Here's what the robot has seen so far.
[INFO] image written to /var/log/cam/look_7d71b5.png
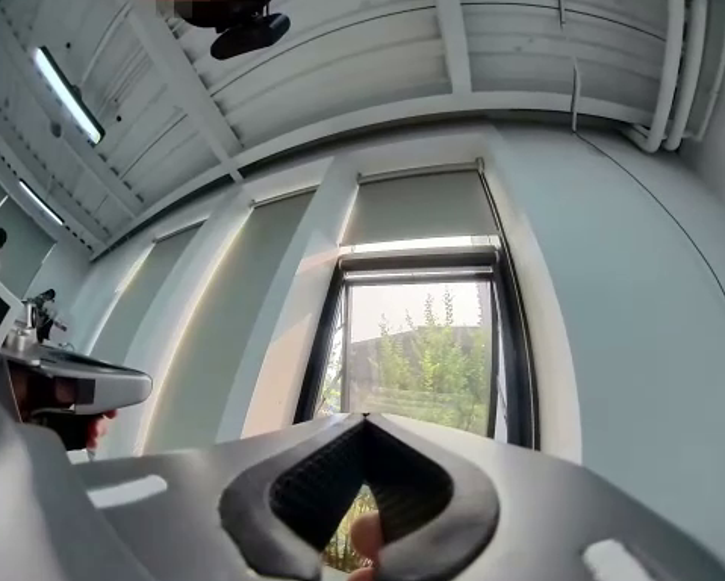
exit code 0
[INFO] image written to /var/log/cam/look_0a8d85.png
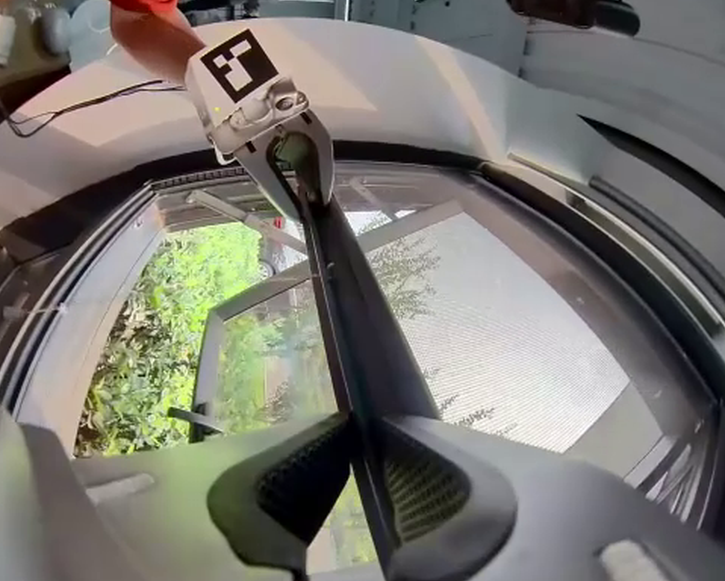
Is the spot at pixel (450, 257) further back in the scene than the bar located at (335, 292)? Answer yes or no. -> Yes.
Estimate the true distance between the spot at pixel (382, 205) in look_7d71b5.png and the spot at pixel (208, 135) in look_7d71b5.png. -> Roughly 1.46m.
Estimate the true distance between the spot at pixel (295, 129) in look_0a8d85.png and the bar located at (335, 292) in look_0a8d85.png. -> Roughly 0.19m.
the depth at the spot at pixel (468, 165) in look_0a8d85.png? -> Roughly 0.53m.
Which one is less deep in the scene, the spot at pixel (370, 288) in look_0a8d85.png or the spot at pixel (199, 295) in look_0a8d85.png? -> The spot at pixel (370, 288) in look_0a8d85.png.
